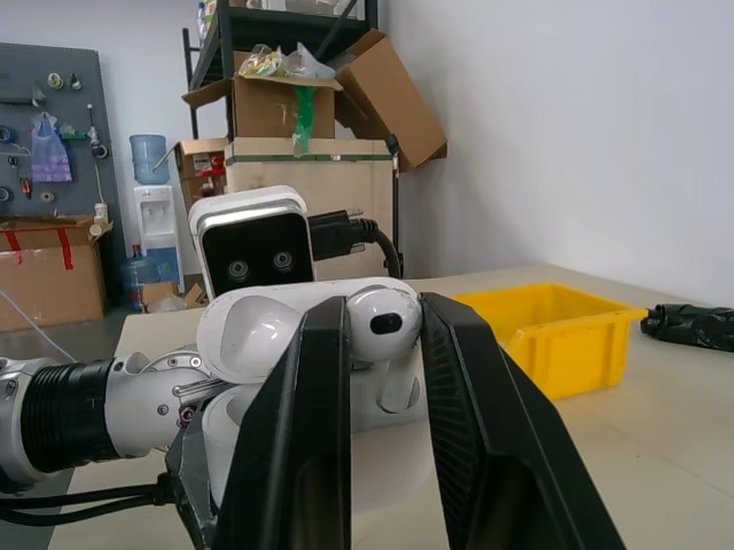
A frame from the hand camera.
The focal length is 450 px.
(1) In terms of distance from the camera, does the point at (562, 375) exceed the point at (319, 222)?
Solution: Yes.
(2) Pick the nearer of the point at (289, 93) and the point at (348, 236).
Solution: The point at (348, 236).
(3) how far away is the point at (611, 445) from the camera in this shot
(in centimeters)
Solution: 34.7 centimeters.
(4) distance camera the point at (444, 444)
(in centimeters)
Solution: 7.2 centimeters.
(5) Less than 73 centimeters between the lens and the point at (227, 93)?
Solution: No.
